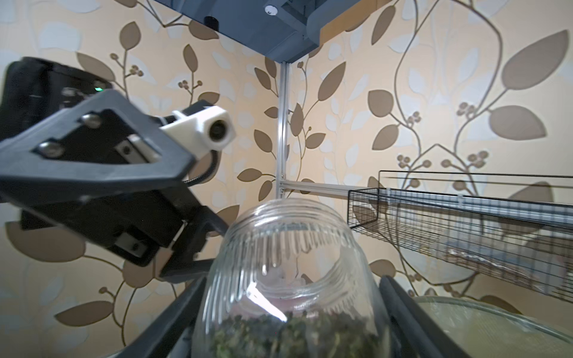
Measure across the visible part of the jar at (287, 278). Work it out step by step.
Actual span ~ 7.1 cm
Opposite edges: (207, 278), (373, 278)
Apparent span = 373 - 207 = 166 px
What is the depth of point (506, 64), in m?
0.409
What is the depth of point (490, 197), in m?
0.391
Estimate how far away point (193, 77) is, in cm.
72.0
